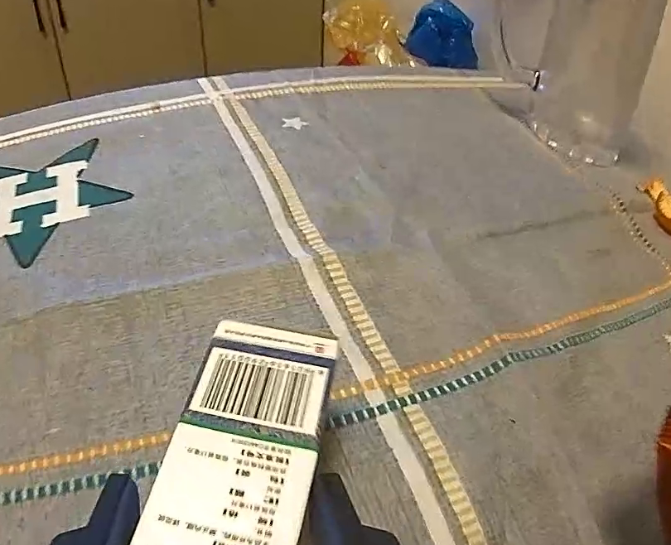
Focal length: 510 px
A string stretched from the spot at (80,155) to the tablecloth located at (394,202) would measure 17.7cm.
Measured from the camera, the farther of the spot at (455,431) and the tablecloth located at (394,202) is the tablecloth located at (394,202).
As for the spot at (368,286) and the spot at (80,155), the farther away is the spot at (80,155).
The spot at (631,316) is at a depth of 21.8cm.
The depth of the spot at (349,108) is 33.0cm.
The spot at (78,207) has a depth from the camera of 22.8cm.
